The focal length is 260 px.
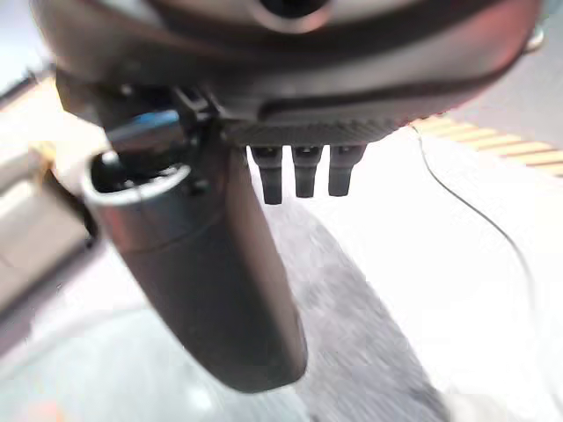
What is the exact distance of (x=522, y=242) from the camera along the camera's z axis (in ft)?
1.149

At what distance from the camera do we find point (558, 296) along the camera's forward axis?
0.964 feet

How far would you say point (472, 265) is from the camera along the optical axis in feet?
1.182

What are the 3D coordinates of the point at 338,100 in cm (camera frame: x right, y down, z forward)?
(1.0, -2.2, 4.9)

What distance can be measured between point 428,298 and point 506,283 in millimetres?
90

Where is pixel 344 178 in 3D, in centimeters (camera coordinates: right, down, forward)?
(3.2, -2.0, 13.6)

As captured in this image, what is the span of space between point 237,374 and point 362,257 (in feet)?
1.283

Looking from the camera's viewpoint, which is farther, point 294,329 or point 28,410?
point 28,410

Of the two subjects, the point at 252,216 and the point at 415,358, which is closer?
the point at 252,216

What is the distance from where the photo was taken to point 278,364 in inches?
3.51

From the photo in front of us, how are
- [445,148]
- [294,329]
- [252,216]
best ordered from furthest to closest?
[445,148]
[294,329]
[252,216]

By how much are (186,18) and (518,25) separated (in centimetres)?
5.2

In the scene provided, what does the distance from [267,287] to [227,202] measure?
31mm

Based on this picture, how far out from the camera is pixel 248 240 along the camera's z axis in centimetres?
7.0

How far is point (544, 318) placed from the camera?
0.287m

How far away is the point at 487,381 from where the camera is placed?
276 mm

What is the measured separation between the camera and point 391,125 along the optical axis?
60 millimetres

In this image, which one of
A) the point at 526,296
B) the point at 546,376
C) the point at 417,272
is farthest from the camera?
the point at 417,272

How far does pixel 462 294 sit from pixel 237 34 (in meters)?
0.407

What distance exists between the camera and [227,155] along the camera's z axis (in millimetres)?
60

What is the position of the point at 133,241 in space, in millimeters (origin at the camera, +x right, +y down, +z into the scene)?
(-31, 5, 55)

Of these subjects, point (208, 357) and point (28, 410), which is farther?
point (28, 410)

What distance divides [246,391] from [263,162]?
0.302 ft
